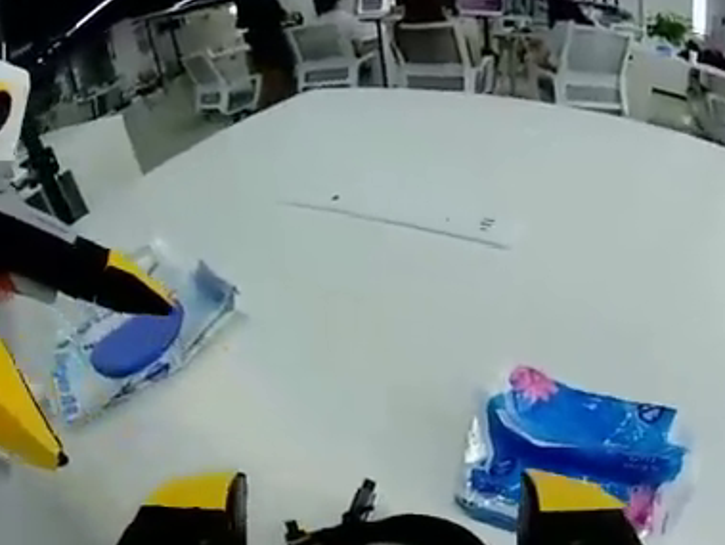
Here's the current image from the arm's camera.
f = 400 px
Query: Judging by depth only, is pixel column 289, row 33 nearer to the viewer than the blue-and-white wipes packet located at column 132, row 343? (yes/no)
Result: No.
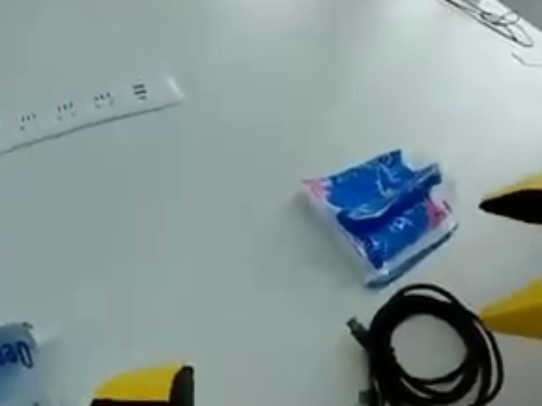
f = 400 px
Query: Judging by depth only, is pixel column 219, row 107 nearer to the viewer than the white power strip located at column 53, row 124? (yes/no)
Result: No.
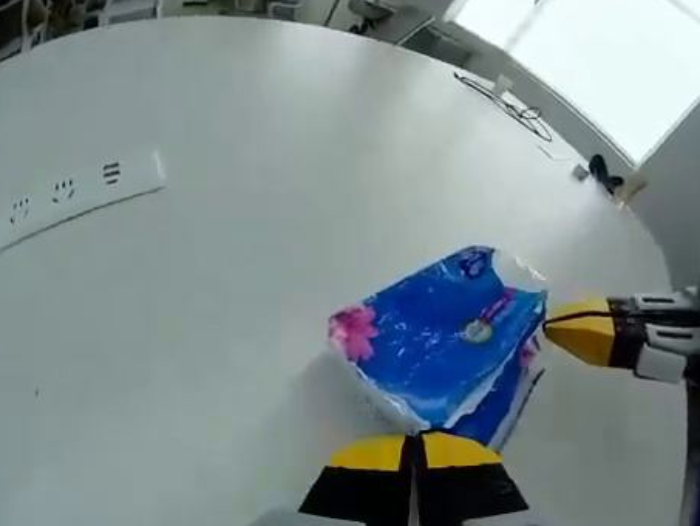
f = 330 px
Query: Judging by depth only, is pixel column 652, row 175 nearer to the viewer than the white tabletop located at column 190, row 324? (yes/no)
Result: No.
